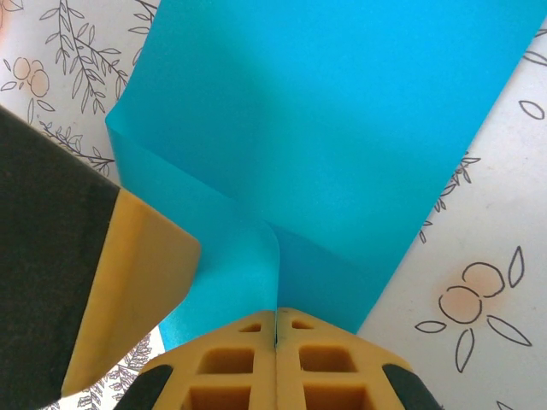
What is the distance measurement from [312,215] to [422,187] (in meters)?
0.028

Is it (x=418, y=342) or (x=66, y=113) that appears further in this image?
(x=66, y=113)

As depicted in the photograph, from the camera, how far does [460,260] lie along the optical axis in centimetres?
8.1

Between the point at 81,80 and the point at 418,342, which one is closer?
the point at 418,342

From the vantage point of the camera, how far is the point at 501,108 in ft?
0.254

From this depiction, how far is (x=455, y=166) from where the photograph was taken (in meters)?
0.080

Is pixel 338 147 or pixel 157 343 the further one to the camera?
pixel 157 343

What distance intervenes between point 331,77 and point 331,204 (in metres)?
0.033

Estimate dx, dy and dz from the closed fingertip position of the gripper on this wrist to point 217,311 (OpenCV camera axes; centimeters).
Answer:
(-1.7, -0.3, 0.5)

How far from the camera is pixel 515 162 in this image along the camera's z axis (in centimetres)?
7.7

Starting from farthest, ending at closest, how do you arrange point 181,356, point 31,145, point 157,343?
point 157,343 > point 181,356 > point 31,145

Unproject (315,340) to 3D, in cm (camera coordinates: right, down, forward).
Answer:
(0.9, 3.0, 7.3)

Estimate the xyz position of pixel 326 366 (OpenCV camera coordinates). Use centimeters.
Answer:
(1.2, 3.6, 7.4)

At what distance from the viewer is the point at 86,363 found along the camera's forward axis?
0.185 ft

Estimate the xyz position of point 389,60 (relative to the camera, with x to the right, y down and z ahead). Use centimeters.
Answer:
(2.9, -3.6, 8.3)

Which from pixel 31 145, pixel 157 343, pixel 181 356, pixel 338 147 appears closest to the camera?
pixel 31 145

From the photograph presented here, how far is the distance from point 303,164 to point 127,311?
0.180 ft

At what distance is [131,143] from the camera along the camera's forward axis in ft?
0.352

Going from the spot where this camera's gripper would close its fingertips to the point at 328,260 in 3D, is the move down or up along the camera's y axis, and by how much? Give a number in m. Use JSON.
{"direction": "up", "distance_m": 0.019}

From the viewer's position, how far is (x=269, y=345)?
0.071 metres

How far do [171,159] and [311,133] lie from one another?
44 mm

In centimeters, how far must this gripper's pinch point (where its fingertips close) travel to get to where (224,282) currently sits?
2.0

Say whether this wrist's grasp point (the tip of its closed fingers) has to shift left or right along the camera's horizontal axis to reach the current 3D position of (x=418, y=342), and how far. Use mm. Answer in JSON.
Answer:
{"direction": "right", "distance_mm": 36}

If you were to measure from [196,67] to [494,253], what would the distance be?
9.4cm

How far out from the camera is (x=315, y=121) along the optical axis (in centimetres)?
8.9

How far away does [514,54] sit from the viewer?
76 millimetres

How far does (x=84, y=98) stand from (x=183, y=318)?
81 millimetres
